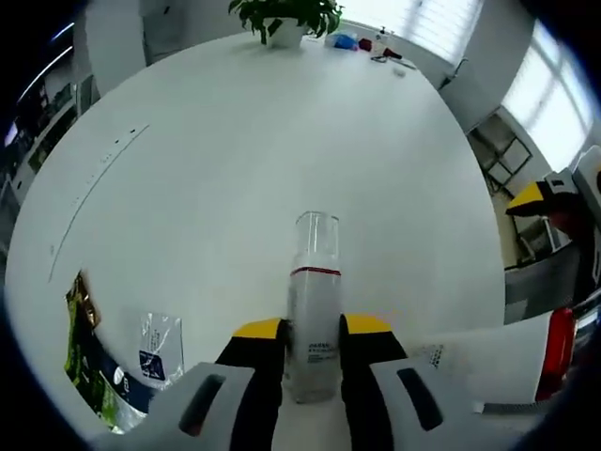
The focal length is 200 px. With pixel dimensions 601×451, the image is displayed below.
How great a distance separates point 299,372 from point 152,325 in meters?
0.117

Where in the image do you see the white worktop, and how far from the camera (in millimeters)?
(235, 160), 190 millimeters

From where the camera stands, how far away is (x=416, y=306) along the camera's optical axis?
140 millimetres

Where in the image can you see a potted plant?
(286, 19)

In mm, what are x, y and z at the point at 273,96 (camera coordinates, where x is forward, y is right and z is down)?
(268, -50, -207)

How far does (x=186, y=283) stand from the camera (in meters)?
0.128

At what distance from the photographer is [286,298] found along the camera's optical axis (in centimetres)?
13.5

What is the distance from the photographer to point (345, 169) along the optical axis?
0.202 m

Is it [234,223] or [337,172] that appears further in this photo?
[337,172]

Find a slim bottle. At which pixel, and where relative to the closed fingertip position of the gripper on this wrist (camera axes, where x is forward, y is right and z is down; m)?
(314, 324), offset (-0.028, 0.007, 0.002)

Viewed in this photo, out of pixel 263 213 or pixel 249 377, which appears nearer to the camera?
pixel 249 377

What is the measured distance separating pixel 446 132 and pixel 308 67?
1.174 feet

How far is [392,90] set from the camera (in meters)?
0.381

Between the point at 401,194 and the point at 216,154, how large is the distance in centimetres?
20.5

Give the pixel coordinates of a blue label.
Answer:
(151,365)

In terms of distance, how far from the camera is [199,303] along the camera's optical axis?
0.122m

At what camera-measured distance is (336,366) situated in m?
0.086

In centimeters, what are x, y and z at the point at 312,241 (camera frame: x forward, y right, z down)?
(12.3, 0.5, 0.9)

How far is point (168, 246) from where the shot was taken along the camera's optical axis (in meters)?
0.138

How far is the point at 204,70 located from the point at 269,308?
535 millimetres
